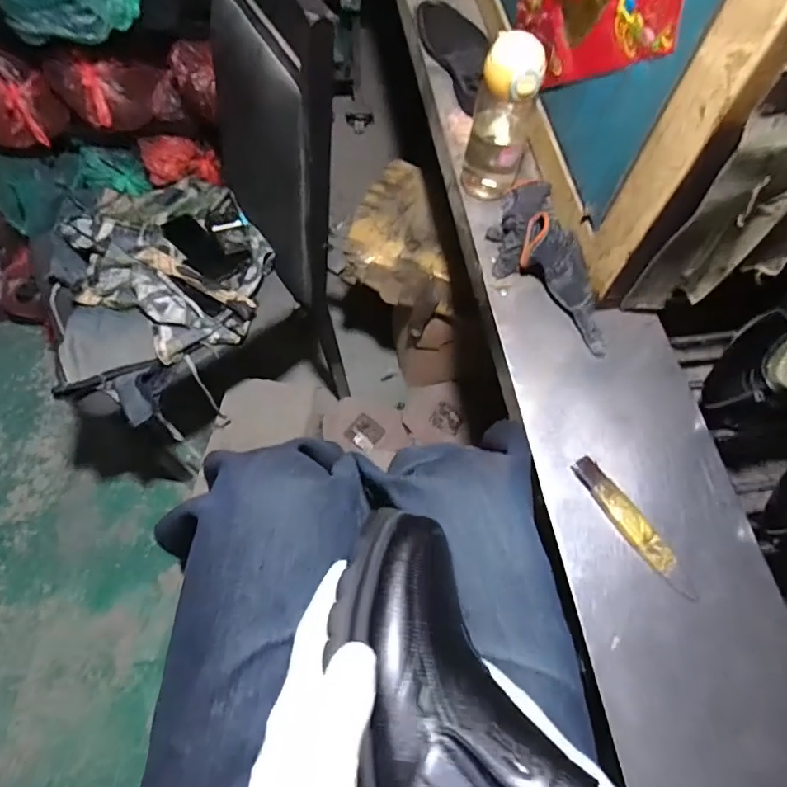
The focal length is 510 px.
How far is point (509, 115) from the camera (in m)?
0.613
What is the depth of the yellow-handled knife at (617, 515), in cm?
52.8
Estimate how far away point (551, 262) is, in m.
0.619
